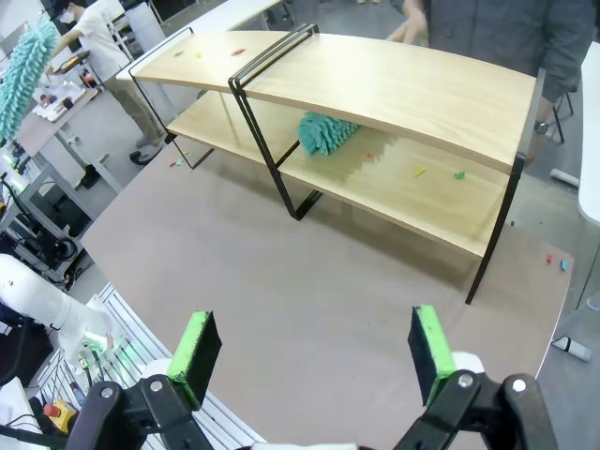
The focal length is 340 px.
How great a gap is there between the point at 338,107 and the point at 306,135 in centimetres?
19.5

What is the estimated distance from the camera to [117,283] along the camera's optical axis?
2.575 feet

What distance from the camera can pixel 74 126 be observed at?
3.682 meters

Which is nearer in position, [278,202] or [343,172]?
[343,172]

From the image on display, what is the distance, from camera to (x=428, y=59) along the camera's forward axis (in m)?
0.419

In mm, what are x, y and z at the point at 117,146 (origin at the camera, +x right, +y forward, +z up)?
(-1798, 2917, 828)

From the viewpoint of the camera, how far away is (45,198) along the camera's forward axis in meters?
2.346

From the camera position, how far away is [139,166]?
8.509 ft

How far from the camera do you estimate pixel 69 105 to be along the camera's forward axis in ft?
5.517

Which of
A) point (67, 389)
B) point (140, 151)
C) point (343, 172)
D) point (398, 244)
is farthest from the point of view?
point (140, 151)

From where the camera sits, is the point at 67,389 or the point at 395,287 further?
the point at 67,389

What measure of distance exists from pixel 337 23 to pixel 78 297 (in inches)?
128.85

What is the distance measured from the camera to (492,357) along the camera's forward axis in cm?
48.1

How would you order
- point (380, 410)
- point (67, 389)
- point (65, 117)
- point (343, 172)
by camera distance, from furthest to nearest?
point (65, 117), point (67, 389), point (343, 172), point (380, 410)

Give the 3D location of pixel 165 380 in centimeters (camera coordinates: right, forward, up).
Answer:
(-4.2, 9.2, -4.6)

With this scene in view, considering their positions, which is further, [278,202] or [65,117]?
[65,117]

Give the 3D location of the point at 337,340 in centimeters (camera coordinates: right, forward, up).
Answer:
(6.5, 57.7, -19.4)

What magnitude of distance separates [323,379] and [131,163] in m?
2.724

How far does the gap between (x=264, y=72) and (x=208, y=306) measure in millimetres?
469

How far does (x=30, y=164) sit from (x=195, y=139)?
1975mm

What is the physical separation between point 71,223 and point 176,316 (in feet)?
6.586

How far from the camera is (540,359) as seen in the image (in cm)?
44.8

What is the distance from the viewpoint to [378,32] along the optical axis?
260.0cm
